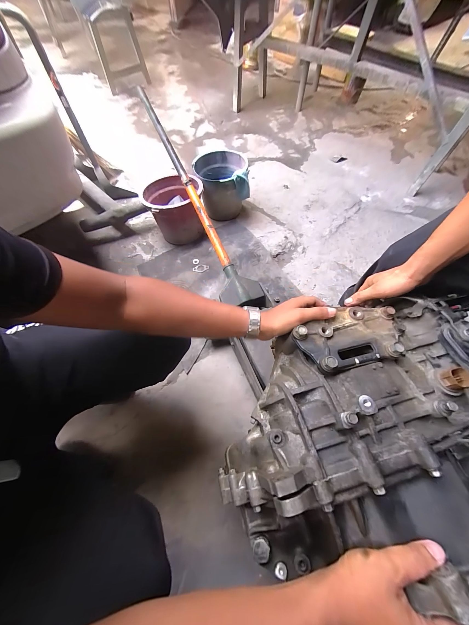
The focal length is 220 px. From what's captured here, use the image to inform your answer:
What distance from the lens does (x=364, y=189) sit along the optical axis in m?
1.432

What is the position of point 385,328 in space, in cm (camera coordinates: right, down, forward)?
(25.8, 2.7, 36.8)

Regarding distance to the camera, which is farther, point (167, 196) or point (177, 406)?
point (167, 196)

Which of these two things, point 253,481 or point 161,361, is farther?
point 161,361

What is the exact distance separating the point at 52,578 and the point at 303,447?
0.406 metres

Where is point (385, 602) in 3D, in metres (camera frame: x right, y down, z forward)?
(0.149, 0.287, 0.213)

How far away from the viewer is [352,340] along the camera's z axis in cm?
34.6

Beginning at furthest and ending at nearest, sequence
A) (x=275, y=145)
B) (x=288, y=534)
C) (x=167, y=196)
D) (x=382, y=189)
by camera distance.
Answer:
1. (x=275, y=145)
2. (x=382, y=189)
3. (x=167, y=196)
4. (x=288, y=534)

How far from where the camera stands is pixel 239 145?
1.708 m

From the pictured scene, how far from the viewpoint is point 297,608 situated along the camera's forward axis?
0.218 meters

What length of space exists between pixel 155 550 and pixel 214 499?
0.941ft

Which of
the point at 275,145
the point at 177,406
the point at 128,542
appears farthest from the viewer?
the point at 275,145

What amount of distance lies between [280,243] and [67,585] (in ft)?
3.690

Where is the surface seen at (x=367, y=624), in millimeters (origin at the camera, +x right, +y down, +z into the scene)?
(130, 303, 210)

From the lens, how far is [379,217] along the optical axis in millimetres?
1241

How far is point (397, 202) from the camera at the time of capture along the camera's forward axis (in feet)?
4.470

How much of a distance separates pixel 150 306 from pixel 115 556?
0.398 metres

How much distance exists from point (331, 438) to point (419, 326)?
283mm

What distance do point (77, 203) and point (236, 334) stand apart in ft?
5.245

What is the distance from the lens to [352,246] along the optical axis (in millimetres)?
1104

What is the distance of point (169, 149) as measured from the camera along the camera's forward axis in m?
0.883

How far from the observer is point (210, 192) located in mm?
1020

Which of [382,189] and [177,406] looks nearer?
[177,406]
